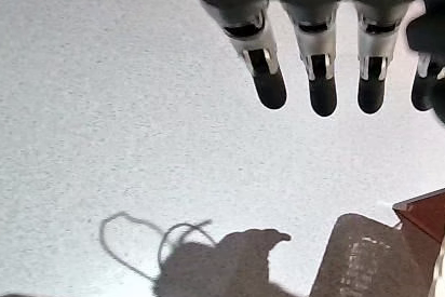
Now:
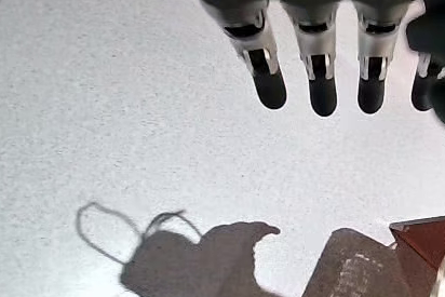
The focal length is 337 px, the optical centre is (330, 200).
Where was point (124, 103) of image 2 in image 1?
[115, 107]
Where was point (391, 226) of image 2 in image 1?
[395, 207]
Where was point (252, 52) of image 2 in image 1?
on the gripper
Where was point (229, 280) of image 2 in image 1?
[238, 272]
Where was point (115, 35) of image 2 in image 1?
[98, 40]
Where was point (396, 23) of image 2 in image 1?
on the gripper
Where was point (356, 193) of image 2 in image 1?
[356, 177]
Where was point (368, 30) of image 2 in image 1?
on the gripper
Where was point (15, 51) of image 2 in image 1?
[1, 65]
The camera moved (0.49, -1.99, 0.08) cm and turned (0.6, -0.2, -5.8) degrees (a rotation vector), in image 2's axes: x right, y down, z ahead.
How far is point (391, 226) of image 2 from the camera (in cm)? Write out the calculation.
Match in image 1: (395, 207)
Lens distortion: small
Corrected for the turn = (395, 207) rotated by (-0.6, 0.2, 5.8) degrees = (395, 217)
Disparity in y = 217 − 226 = -9 px, too small to triangulate
Depth by eye ≈ 64.8 cm
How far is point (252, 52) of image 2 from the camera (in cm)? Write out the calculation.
Match in image 1: it moves with the camera, so can't triangulate
Depth by eye ≈ 13.3 cm
